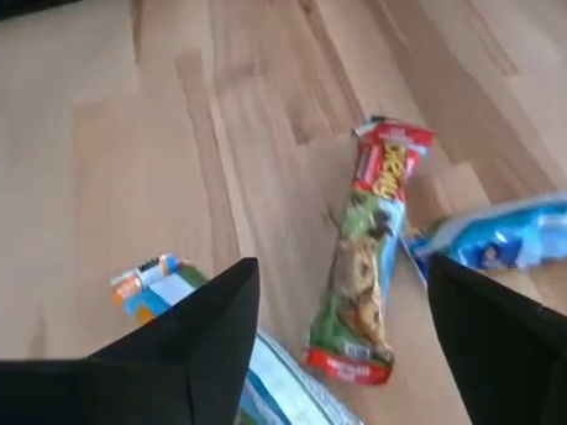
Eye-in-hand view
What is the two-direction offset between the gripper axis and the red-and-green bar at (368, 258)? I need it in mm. Move the gripper 17 millimetres to the right and 30 millimetres down.
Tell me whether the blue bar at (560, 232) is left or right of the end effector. Right, judging by the image.
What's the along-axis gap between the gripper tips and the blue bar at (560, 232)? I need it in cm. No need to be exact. Approx. 7 centimetres.
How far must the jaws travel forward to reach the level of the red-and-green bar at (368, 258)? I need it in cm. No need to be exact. The red-and-green bar at (368, 258) is 6 centimetres ahead.
